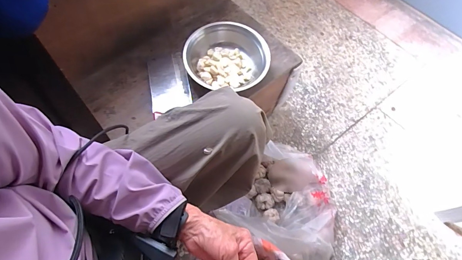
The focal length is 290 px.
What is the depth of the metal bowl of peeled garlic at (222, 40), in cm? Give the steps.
Endpoints: (182, 55), (271, 55)
Real size ~ 21.9 cm
Apparent size = 271 - 182 = 89 px
Distance from the camera = focal length * real size / apparent size = 290 * 21.9 / 89 = 71.4 cm
